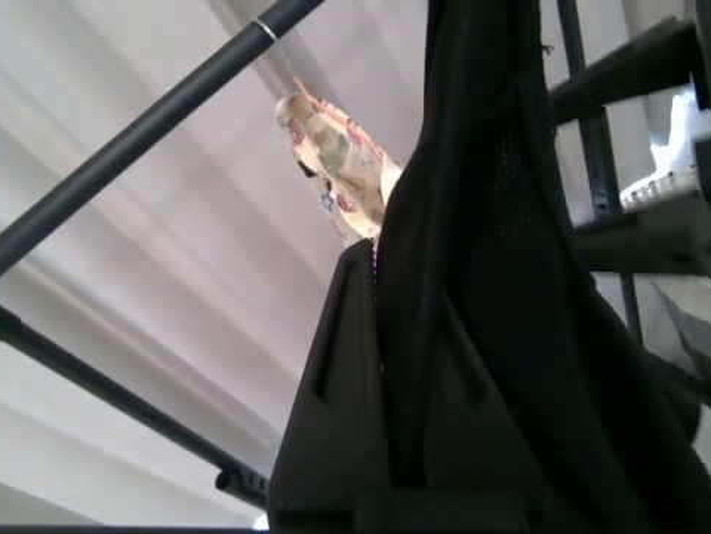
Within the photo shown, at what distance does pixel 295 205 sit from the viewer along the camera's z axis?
101.1 cm

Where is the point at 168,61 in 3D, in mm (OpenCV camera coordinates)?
(-298, -326, 757)

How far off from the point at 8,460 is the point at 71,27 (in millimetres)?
775

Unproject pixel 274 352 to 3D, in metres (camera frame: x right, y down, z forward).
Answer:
(-0.202, 0.212, 1.199)

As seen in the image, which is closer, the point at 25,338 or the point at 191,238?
the point at 25,338

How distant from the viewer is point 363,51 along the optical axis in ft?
2.896

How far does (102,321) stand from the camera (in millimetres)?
915

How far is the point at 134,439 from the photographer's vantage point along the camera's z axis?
1007 millimetres

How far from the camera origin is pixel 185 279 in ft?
3.179

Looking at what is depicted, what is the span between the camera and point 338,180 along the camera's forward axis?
517 mm

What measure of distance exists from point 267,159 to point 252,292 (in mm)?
310

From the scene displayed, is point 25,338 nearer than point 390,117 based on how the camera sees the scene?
Yes

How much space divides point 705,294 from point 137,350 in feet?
3.451

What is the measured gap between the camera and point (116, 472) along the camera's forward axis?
1.017 meters

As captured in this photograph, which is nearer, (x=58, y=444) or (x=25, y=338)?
(x=25, y=338)

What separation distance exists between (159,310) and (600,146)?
84.3 centimetres

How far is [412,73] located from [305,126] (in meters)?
0.532

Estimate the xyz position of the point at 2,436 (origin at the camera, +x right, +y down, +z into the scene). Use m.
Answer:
(-0.644, 0.309, 0.849)

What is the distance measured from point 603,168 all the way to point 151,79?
722mm

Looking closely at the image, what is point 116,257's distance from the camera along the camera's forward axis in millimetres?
866

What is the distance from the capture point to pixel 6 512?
91.9cm
